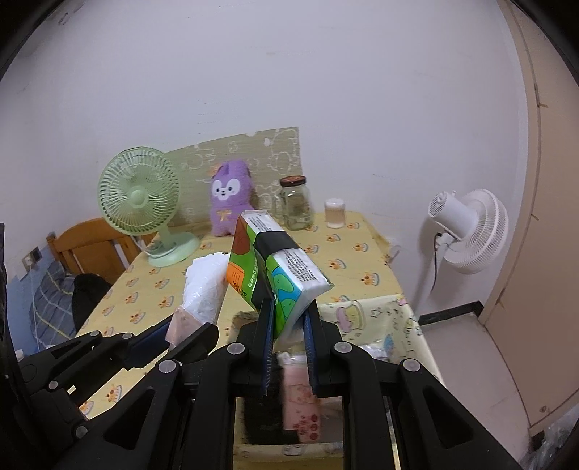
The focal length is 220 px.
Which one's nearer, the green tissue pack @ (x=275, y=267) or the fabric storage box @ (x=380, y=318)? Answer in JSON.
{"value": "green tissue pack"}
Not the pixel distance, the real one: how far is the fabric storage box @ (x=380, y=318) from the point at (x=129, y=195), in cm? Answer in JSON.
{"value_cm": 52.7}
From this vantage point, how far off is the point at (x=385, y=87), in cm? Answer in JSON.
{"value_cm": 49.0}
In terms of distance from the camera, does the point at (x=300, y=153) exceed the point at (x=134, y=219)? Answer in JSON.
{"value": true}
